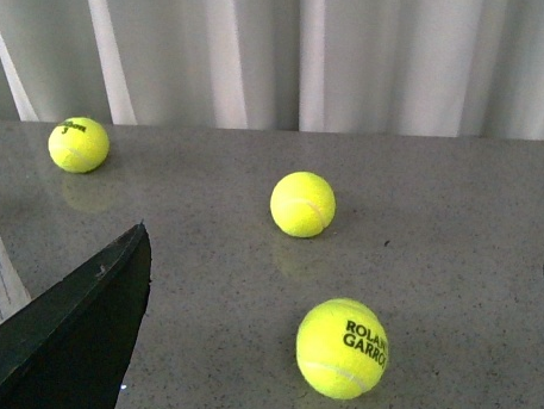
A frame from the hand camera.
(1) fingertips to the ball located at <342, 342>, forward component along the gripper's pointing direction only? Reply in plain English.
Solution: The approach depth from the fingertips to the ball located at <342, 342> is about 5.5 inches.
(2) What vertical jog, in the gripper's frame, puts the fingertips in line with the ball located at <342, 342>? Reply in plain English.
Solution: The gripper's vertical error to the ball located at <342, 342>, expressed in its own frame, is 8.8 inches down.
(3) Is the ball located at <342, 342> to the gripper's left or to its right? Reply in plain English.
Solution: With respect to the fingers, the ball located at <342, 342> is located on the right.
